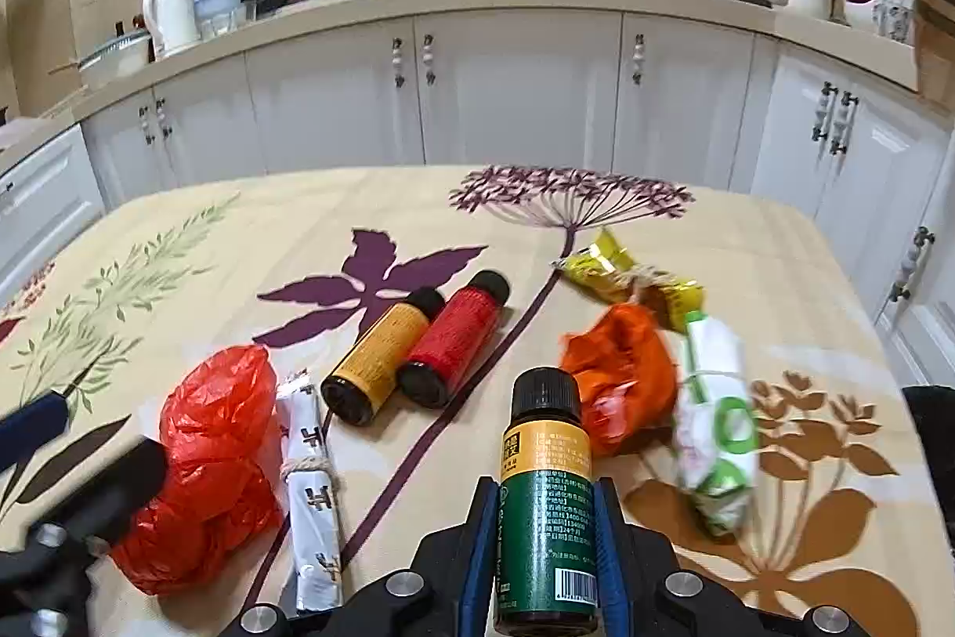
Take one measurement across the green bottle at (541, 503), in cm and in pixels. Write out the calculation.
True size ≈ 2.1 cm
Endpoints: (501, 503), (593, 503)
Apparent size = 593 - 501 = 92 px
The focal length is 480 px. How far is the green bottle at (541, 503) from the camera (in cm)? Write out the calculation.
Distance from the camera = focal length · true size / apparent size = 480 · 2.1 / 92 = 11.0 cm
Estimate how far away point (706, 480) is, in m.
0.13
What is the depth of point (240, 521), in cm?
12.8
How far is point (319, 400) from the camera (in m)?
0.18
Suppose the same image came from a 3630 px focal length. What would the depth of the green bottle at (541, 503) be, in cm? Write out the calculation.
Distance from the camera = focal length · true size / apparent size = 3630 · 2.1 / 92 = 82.9 cm
